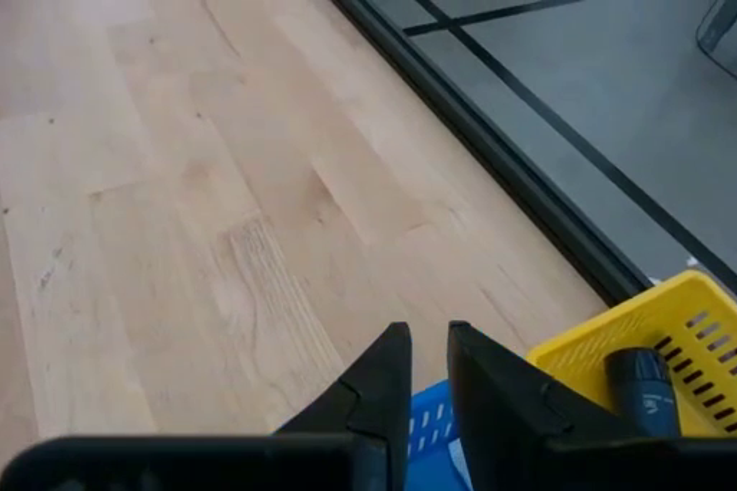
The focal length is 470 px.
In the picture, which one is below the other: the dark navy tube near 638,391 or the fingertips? The dark navy tube near 638,391
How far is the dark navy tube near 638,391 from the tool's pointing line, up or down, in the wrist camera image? Down 78 millimetres
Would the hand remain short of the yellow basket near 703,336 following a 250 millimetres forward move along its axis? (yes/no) No
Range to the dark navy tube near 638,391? 217 millimetres
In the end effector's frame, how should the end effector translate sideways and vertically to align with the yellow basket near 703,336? Right 149 millimetres; down 60 millimetres
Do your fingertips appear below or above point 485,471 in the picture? Above
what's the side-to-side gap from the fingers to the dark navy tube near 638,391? Right 110 millimetres
